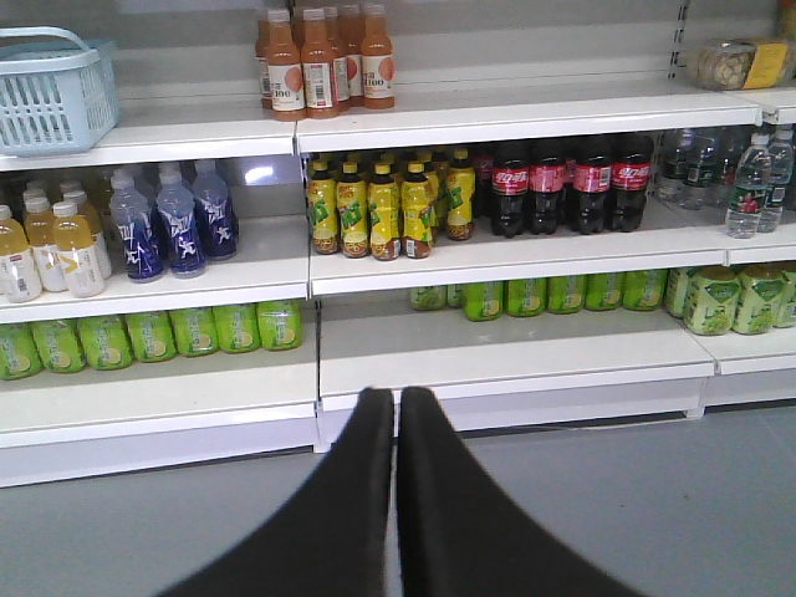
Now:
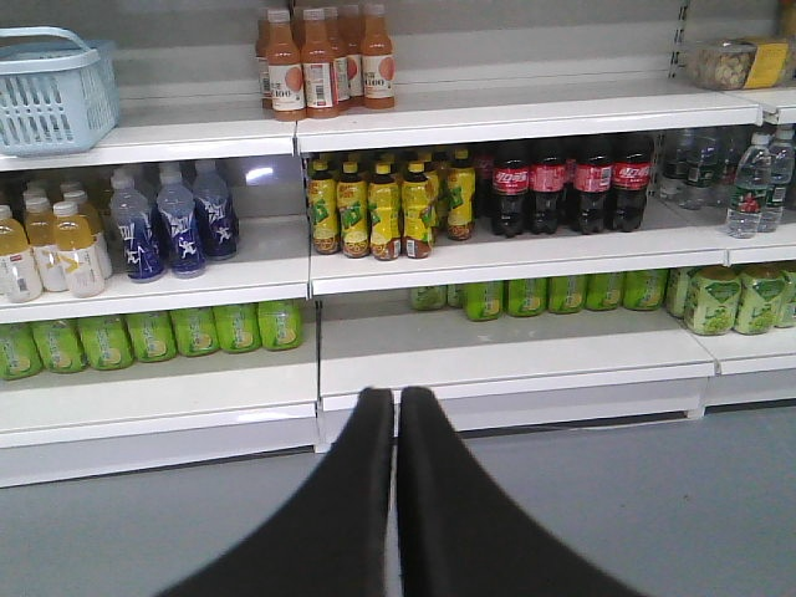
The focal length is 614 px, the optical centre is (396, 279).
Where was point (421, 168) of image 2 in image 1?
[420, 168]
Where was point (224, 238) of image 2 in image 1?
[224, 238]
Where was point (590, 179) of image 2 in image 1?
[589, 179]
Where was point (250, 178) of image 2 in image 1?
[250, 178]
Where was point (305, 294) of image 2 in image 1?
[304, 294]
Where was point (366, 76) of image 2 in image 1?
[365, 76]
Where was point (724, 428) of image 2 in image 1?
[723, 428]
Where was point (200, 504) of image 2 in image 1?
[200, 504]
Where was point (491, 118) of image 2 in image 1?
[491, 119]
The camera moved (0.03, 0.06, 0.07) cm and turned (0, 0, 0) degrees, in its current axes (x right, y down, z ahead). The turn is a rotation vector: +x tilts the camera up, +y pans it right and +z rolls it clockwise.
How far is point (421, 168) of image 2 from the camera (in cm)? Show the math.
Same point in image 1: (420, 168)
Lens distortion: small
With the camera's turn undone = (420, 168) rotated by (0, 0, 0) degrees = (420, 168)
Shift in x = 420 - 421 = -1 px, too small to triangulate
Depth by eye ~ 124.3 cm
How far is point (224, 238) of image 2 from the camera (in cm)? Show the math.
Same point in image 1: (224, 238)
Lens distortion: small
With the camera's turn undone = (224, 238) rotated by (0, 0, 0) degrees = (224, 238)
Shift in x = 224 - 224 = 0 px, too small to triangulate
Depth by eye ~ 134.1 cm
